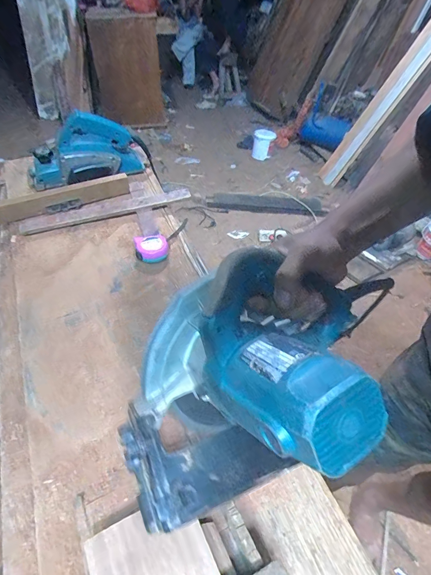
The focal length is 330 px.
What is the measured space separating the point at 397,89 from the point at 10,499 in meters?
2.94

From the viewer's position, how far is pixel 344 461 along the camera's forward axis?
22.7cm

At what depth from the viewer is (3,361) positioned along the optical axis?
1.888ft

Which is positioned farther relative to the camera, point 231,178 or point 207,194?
point 231,178

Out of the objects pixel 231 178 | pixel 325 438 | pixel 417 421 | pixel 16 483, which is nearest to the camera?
pixel 325 438

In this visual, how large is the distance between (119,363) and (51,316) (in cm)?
17.3

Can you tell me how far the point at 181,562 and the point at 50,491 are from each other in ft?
0.70

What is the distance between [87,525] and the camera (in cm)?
38.9

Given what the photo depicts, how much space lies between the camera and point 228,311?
308 mm

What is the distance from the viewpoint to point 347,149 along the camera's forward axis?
254.5cm

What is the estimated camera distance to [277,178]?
2.73m

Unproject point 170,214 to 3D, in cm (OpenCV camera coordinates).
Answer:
(-11.1, -17.8, 81.4)

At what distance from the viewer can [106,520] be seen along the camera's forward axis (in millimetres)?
389

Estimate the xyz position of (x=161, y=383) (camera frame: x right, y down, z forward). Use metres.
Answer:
(-0.058, 0.103, 0.358)

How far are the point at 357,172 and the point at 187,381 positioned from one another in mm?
2611

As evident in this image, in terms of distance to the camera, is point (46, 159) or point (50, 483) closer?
point (50, 483)

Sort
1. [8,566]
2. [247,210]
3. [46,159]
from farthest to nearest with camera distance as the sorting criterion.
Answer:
[247,210] > [46,159] > [8,566]

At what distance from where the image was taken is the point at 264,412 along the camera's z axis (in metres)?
0.24

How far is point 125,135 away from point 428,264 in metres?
1.64

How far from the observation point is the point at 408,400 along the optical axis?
0.52 metres

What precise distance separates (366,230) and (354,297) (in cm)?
7.7

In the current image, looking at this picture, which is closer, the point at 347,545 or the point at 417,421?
the point at 347,545

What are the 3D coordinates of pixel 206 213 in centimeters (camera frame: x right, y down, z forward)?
(-5.8, -48.3, 218.2)
